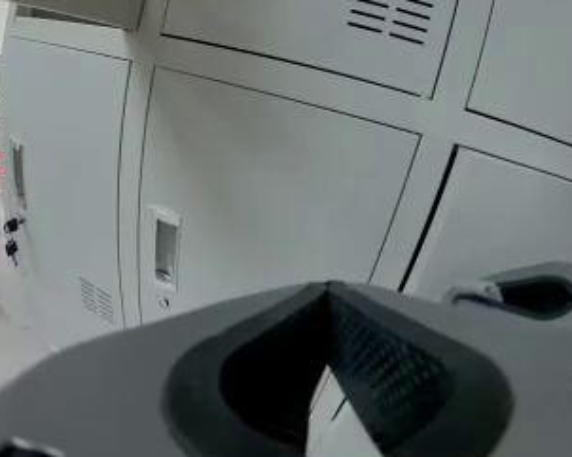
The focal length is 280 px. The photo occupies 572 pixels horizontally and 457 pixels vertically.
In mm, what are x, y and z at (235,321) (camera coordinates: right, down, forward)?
(-15, 29, 90)

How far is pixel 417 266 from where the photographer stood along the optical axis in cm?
24.8

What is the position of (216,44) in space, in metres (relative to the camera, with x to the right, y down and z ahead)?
(-0.067, -0.158, 0.216)

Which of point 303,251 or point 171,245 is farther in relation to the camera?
point 171,245

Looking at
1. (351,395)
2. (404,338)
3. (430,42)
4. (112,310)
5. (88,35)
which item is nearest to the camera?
(404,338)

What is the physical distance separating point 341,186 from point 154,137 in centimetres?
19.1

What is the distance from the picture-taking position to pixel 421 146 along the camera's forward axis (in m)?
0.214

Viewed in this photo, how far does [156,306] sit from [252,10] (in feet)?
1.174

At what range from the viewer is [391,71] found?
0.632ft

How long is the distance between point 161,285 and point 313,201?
21.9 centimetres

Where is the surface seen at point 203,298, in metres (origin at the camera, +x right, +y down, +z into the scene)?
(-0.095, 0.083, 0.340)

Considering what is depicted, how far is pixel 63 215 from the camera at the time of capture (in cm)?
35.2

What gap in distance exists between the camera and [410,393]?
0.074 meters

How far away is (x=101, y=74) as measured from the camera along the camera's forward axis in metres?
0.254

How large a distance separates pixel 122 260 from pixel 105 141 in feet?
0.486

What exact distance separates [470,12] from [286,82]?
16.9cm

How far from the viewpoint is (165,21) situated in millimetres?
216

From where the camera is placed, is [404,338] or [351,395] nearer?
[404,338]

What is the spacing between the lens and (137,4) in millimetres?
208

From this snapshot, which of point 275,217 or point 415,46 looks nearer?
point 415,46

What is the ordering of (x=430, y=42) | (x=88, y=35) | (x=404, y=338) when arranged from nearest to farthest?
(x=404, y=338) < (x=430, y=42) < (x=88, y=35)

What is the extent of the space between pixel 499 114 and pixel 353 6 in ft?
0.512

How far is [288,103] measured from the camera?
223mm
